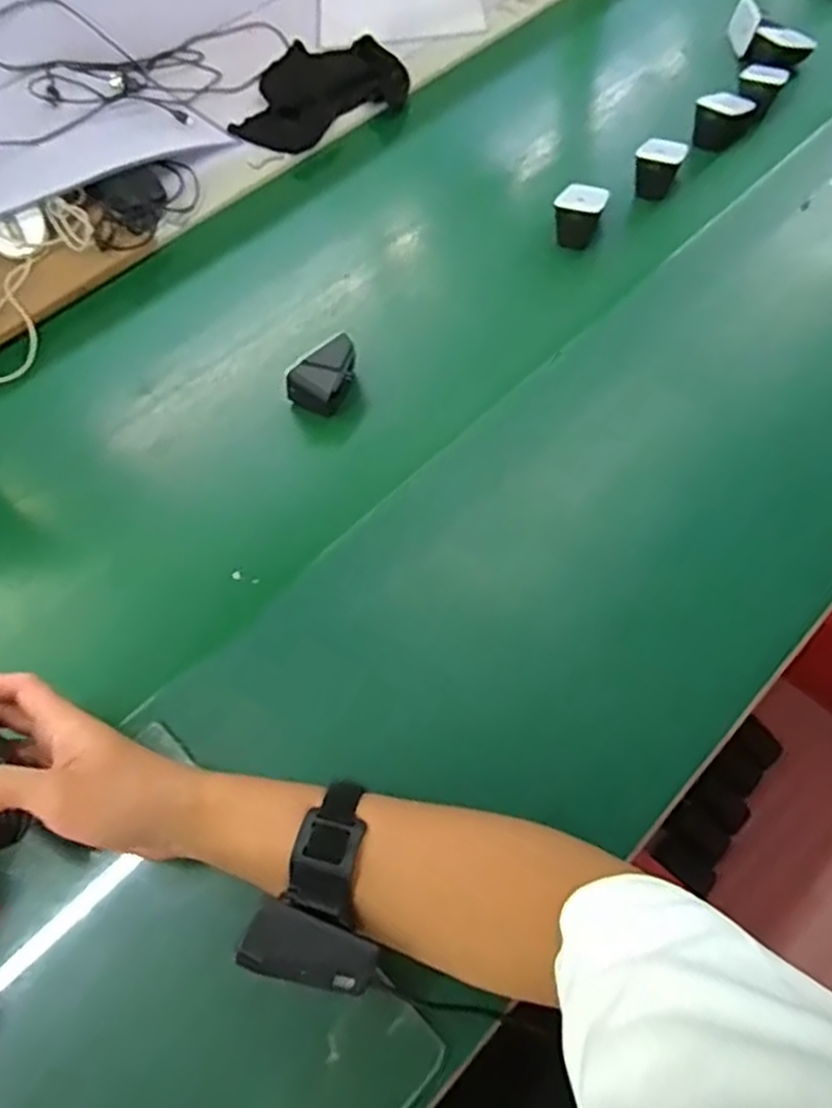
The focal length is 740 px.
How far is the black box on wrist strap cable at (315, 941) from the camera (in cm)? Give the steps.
Opposite edges: (248, 927), (370, 984)
True span ≈ 7.0 cm
Apparent span = sqrt((370 - 248)^2 + (984 - 927)^2) = 135 px
Distance from the camera = focal length * true span / apparent span = 740 * 7.0 / 135 = 38.4 cm
